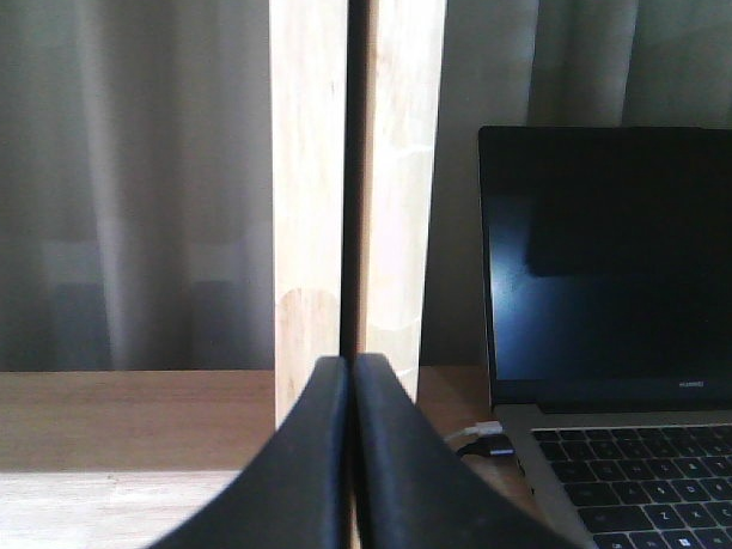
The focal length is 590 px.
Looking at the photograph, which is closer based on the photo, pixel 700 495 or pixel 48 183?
pixel 700 495

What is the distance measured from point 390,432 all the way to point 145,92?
0.482 metres

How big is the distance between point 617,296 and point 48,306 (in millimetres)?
492

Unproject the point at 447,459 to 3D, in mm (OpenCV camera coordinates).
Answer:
(11, 25, 81)

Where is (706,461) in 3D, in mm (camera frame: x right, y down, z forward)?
(208, 114, 375)

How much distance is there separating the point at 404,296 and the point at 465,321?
15.46 inches

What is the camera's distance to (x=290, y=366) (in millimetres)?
186

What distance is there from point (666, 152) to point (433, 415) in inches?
11.13

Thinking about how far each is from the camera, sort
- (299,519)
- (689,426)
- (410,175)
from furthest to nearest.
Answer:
(689,426) → (410,175) → (299,519)

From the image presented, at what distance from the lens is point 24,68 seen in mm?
485

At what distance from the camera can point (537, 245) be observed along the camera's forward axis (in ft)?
1.454

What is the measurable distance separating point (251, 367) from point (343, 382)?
0.481 metres

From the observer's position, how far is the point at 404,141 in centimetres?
17.6

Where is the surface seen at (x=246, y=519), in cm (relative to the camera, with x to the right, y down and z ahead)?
(-1.3, 2.7, 6.6)

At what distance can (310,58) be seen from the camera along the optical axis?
0.168m

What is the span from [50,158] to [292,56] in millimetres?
426

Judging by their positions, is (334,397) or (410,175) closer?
(334,397)

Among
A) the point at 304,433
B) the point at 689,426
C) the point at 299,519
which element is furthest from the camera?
the point at 689,426

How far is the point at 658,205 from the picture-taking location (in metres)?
0.469

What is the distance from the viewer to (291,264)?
186 mm

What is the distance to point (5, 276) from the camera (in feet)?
1.752

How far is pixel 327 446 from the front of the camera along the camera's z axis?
0.084 m
